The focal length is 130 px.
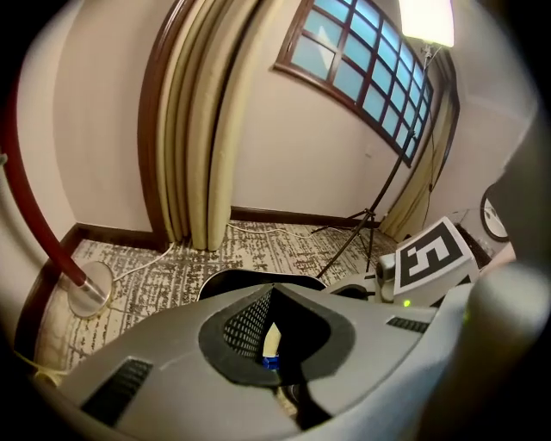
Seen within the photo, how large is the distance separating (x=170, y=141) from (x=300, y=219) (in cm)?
95.6

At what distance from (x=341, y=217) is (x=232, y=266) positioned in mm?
1083

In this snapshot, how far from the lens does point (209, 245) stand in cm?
58.9

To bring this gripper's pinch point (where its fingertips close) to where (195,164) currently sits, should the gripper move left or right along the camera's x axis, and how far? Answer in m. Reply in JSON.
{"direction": "left", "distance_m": 0.262}

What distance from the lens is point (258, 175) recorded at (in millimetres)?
747

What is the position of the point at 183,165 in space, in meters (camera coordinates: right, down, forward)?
(-0.335, -0.203, 0.419)

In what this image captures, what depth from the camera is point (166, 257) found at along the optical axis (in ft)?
1.661

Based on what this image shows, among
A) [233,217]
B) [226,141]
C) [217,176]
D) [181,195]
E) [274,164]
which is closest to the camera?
[226,141]

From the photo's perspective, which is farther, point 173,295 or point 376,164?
point 376,164

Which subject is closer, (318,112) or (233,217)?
(318,112)

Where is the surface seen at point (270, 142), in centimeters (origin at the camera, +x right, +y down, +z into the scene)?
(-0.5, -41.8, 64.8)

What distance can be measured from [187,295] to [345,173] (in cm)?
121.7

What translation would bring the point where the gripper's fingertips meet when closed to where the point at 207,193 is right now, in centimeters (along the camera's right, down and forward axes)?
(-25.3, -15.0, 34.7)

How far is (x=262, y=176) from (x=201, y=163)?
42.2cm

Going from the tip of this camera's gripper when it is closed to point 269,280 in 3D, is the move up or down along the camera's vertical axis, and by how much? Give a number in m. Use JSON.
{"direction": "down", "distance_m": 0.085}

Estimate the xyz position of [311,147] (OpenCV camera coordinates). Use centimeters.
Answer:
(24.2, -43.7, 71.7)

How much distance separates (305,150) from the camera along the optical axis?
71.9 cm

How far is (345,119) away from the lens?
25.28 inches

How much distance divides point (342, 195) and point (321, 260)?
594mm

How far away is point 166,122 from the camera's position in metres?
0.297

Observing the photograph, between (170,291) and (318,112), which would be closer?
(170,291)

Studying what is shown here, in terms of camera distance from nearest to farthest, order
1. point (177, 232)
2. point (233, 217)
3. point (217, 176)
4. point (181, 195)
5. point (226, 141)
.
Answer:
point (226, 141) < point (217, 176) < point (181, 195) < point (177, 232) < point (233, 217)

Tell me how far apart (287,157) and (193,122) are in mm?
538

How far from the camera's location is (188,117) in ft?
1.063

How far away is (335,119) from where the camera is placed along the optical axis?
0.633 m

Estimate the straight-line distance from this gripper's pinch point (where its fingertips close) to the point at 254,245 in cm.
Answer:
65.6

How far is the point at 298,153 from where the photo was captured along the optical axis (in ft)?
2.376
